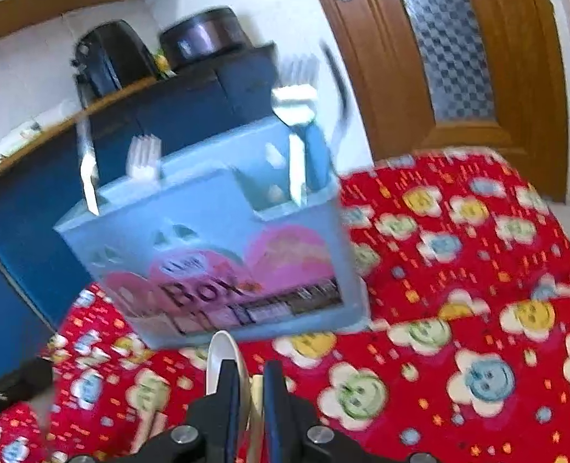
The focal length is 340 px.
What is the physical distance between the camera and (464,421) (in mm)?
132

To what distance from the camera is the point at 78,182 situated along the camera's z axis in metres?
0.622

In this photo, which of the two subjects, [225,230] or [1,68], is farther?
[1,68]

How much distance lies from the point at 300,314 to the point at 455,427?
0.401 ft

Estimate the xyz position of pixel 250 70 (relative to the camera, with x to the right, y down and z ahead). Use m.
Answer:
(-0.113, -0.612, 1.165)

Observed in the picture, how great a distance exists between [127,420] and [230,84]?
1083 mm

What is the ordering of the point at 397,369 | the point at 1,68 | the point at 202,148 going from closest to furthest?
the point at 397,369
the point at 202,148
the point at 1,68

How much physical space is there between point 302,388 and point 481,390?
0.346 ft

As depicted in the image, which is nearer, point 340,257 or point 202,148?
point 340,257

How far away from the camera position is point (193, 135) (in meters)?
0.926

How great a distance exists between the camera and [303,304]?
0.699 ft

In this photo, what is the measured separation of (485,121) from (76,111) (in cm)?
153.0

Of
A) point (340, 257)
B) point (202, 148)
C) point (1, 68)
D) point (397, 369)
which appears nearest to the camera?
point (397, 369)

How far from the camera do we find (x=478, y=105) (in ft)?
3.470

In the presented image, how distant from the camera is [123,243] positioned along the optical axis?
0.194m

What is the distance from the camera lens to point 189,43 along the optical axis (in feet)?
3.485

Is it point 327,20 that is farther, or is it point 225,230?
point 327,20

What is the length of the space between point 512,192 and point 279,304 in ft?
0.850

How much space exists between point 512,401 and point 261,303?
164mm

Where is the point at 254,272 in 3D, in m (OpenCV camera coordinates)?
(-0.018, 0.024, 0.199)

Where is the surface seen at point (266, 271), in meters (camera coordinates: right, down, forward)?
(-0.011, 0.024, 0.199)

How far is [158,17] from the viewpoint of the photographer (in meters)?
1.341

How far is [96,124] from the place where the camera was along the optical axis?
655mm
